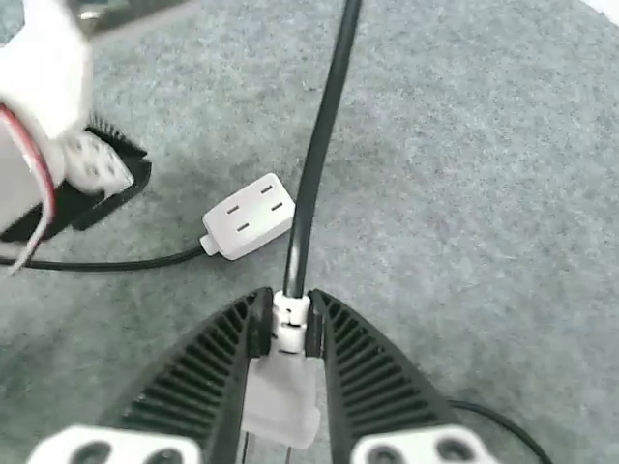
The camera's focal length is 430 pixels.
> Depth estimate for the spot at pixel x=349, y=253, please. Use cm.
26.3
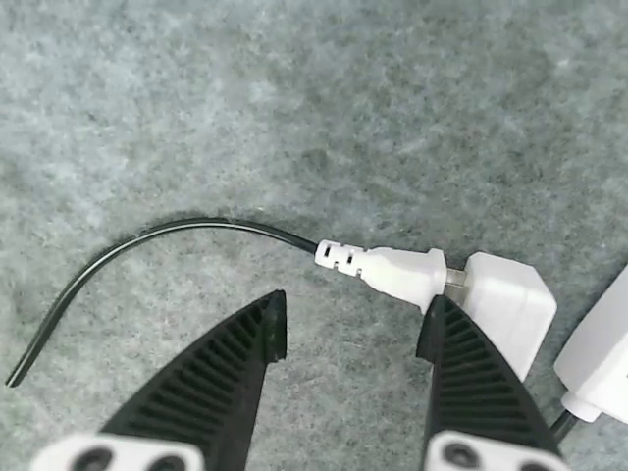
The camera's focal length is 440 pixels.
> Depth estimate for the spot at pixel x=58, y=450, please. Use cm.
7.1
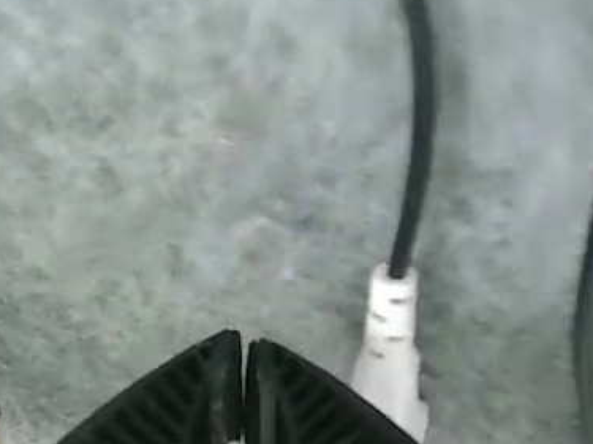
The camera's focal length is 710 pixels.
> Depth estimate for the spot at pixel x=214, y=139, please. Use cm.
12.7
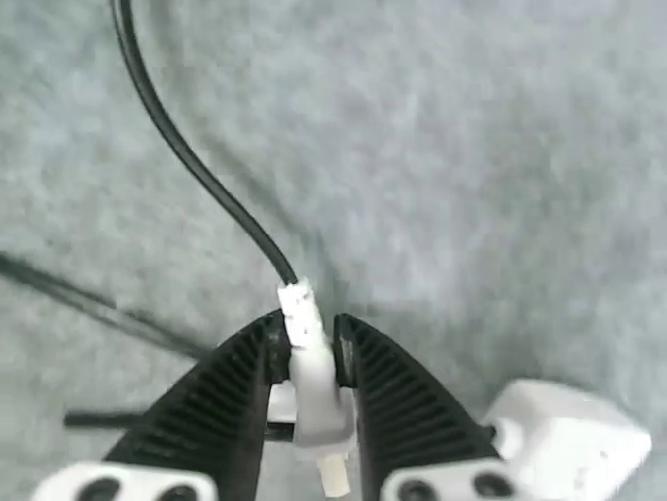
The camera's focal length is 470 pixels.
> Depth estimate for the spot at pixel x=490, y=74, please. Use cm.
11.1
